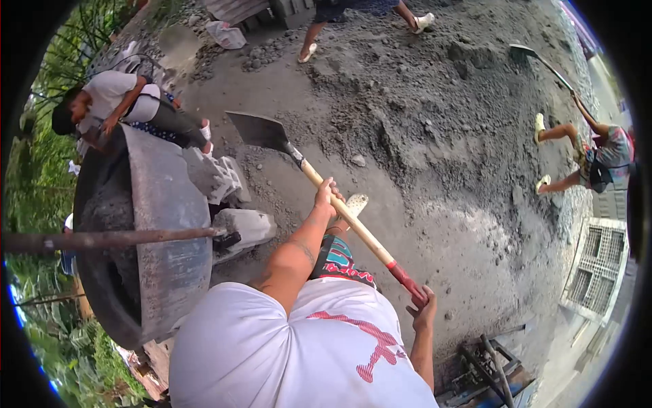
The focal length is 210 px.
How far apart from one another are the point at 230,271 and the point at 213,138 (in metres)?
1.26

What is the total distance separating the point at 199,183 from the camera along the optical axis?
1004mm

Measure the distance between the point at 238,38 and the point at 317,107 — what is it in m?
1.70

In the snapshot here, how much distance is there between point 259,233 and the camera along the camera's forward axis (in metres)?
1.26

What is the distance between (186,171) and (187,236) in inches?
17.10

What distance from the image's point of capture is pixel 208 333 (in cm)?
12.7

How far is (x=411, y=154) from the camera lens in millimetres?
1370

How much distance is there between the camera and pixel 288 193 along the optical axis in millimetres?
1549

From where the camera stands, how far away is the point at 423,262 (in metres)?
1.41

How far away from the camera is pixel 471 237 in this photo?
1388 mm

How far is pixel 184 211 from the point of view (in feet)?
2.73

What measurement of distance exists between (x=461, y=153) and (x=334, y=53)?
4.620ft

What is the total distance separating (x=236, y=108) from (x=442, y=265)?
227.1 cm

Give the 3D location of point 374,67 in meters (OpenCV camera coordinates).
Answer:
(0.427, -1.213, 1.434)

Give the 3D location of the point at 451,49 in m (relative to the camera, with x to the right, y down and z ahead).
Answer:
(1.012, -1.275, 1.047)

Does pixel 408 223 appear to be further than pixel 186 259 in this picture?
Yes

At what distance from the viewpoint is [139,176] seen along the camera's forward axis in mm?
563

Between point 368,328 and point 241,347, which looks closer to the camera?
point 241,347

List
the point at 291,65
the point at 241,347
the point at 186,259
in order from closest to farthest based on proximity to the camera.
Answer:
the point at 241,347, the point at 186,259, the point at 291,65

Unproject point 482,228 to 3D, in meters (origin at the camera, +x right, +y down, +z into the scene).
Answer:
(1.324, 0.146, 1.386)

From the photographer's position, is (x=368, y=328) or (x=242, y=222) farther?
(x=242, y=222)

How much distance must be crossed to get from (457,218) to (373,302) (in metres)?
1.39

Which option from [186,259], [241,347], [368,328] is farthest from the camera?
[186,259]
